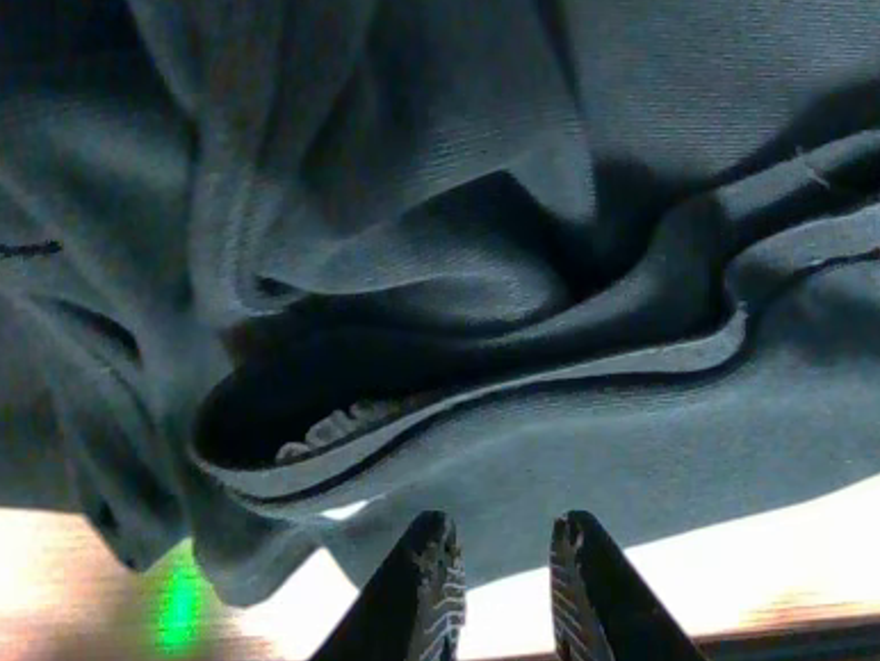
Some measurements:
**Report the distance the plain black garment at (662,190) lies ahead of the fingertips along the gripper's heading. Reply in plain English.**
The fingertips would come level with the plain black garment at (662,190) after a forward move of 6.6cm.

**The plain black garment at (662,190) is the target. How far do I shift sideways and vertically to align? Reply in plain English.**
The horizontal and vertical correction to target the plain black garment at (662,190) is 3.1cm to the right and 2.6cm up.

